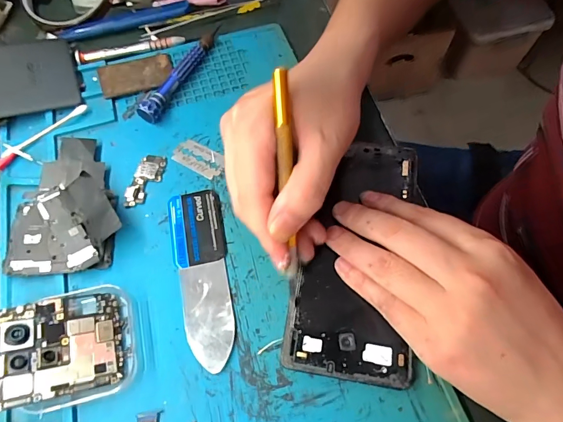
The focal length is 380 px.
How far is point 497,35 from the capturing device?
1147 millimetres

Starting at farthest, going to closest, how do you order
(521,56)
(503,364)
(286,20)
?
(521,56) > (286,20) > (503,364)

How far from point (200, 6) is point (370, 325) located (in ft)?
1.058

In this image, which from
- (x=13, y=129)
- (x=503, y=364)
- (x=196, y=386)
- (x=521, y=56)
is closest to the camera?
(x=503, y=364)

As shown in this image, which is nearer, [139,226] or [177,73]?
[139,226]

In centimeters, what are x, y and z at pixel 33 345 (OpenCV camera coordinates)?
(-13.8, 7.5, 21.4)

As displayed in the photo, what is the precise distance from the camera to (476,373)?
7.21 inches

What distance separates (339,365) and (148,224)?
157 mm

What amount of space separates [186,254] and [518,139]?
1435 mm

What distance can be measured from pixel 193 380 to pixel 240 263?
76mm

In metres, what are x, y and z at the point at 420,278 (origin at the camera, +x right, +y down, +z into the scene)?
(0.072, 0.035, 0.199)

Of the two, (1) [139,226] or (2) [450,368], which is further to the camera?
(1) [139,226]

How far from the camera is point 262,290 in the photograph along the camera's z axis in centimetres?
24.8

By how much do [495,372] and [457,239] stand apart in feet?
0.216

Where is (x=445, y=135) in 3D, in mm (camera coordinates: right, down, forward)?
(579, -267, 1361)

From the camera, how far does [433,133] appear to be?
4.449 feet

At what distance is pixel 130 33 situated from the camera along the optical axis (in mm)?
358

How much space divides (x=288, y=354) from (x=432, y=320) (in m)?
0.083

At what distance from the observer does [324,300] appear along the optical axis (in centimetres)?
23.7

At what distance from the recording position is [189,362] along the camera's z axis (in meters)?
0.229

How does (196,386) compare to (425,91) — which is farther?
(425,91)

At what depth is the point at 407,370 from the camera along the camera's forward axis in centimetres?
21.9

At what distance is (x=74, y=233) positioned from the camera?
0.841 feet
